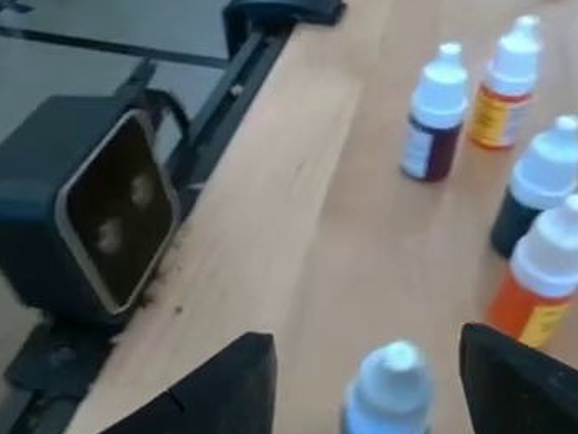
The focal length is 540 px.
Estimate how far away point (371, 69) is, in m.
0.250
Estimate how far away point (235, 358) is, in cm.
8.7
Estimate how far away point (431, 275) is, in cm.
16.8
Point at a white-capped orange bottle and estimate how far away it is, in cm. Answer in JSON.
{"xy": [550, 265], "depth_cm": 12.6}
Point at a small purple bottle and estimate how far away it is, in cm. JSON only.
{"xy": [439, 98], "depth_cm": 17.4}
